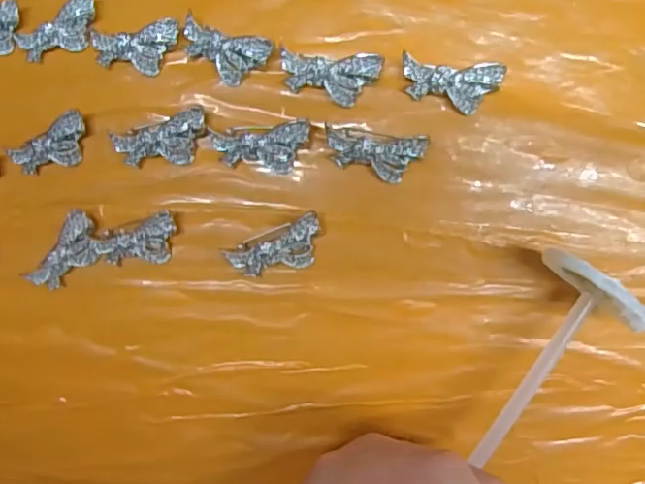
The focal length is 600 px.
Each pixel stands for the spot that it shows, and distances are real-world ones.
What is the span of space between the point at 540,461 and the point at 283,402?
0.325ft

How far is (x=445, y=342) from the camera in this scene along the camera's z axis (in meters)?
0.199

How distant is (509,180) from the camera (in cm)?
19.2

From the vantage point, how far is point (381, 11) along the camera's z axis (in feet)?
0.622

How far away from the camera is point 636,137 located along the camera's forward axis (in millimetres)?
188

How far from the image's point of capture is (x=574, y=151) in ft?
0.622

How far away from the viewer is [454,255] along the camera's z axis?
0.196m

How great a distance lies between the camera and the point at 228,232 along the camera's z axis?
19.8 cm

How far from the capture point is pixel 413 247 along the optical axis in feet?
0.646

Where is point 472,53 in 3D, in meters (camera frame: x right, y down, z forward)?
(0.046, -0.064, 0.191)

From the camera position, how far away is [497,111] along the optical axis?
7.46 inches

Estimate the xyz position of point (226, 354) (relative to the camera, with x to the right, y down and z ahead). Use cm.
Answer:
(-3.4, 3.7, 20.2)

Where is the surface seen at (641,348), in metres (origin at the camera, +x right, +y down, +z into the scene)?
(0.118, 0.038, 0.196)

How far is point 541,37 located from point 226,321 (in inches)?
5.61
